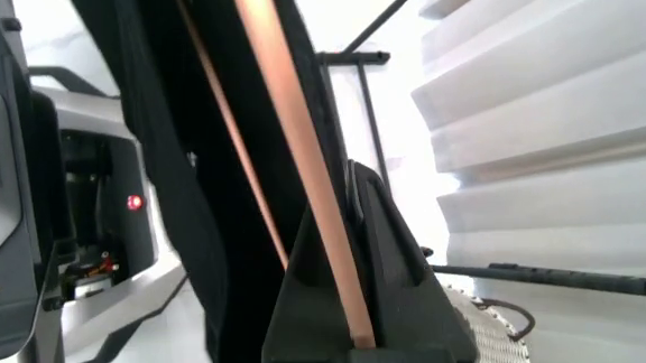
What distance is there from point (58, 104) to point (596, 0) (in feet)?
3.810

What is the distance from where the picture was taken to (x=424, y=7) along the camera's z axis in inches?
51.36

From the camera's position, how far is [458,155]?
122.3 cm

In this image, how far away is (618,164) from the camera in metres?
0.852

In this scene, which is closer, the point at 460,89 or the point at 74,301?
the point at 74,301

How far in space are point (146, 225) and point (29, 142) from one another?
0.476 m

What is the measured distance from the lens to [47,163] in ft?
1.000

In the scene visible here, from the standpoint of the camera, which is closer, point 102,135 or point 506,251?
point 102,135

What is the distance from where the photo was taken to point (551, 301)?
39.12 inches

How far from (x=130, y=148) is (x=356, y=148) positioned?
2.346 feet

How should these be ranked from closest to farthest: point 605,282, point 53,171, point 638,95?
point 53,171
point 605,282
point 638,95

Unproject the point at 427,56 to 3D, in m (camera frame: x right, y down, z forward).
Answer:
(0.367, -0.441, 1.284)

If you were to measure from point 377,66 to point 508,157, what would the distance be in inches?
21.36

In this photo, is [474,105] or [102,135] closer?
[102,135]

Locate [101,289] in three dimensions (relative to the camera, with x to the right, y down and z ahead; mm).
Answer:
(-473, 231, 744)

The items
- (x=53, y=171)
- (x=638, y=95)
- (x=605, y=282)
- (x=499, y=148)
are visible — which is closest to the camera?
(x=53, y=171)

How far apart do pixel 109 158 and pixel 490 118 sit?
40.24 inches

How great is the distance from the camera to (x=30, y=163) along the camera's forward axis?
0.263m

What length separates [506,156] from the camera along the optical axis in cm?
108.1

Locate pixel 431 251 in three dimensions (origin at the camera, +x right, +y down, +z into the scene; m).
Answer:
(0.378, 0.248, 1.281)

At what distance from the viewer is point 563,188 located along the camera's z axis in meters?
0.960

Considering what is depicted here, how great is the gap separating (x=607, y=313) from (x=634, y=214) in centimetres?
25.0

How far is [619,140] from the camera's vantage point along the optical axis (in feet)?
2.766
